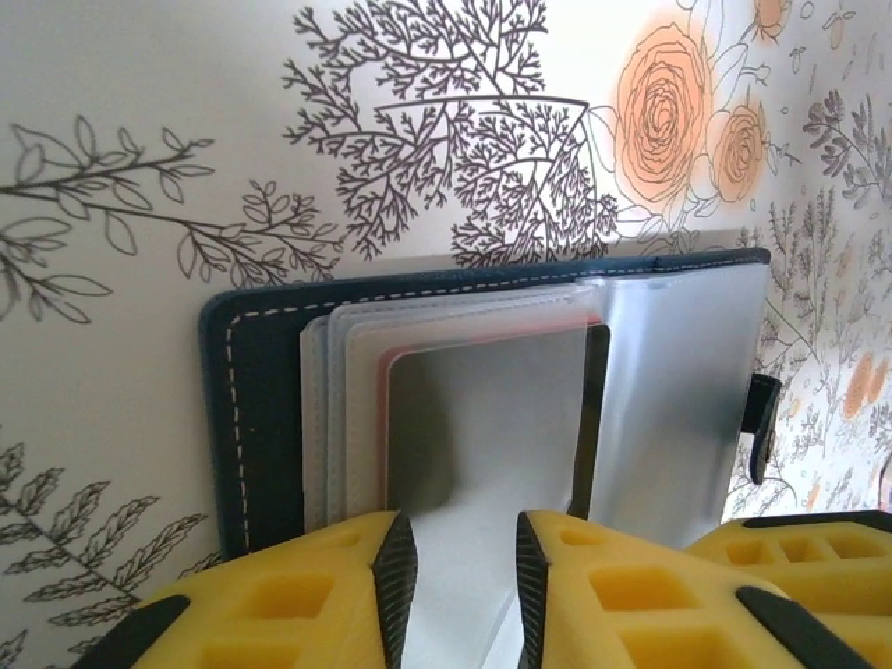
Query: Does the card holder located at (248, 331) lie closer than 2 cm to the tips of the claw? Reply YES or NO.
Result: NO.
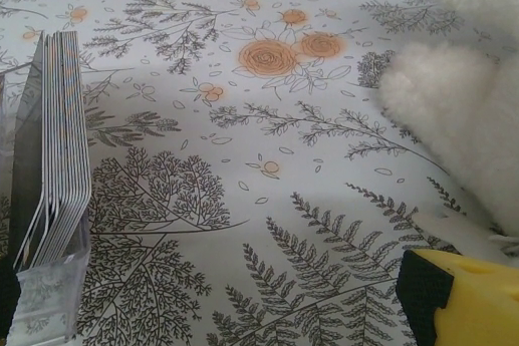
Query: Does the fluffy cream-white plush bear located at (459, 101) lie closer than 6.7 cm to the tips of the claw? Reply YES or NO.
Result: NO.
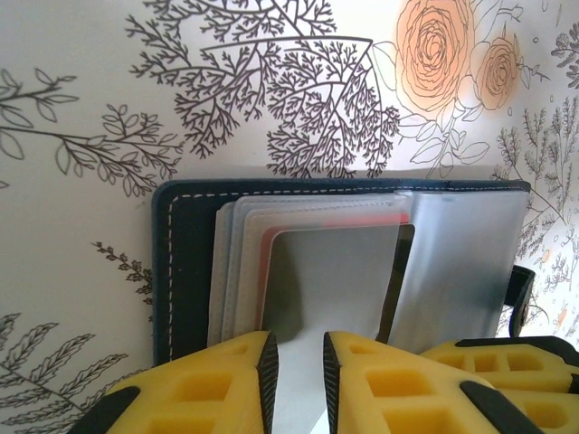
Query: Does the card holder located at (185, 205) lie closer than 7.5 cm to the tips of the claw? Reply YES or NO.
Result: YES.
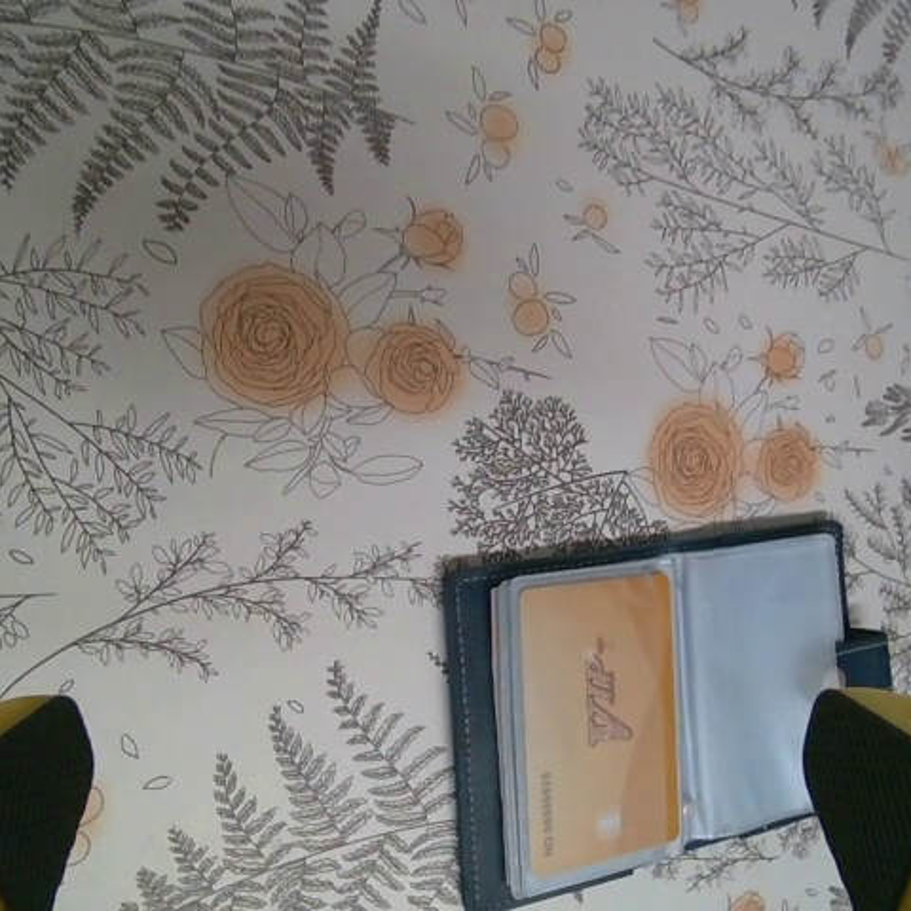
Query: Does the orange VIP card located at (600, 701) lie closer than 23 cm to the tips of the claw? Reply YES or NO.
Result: YES.
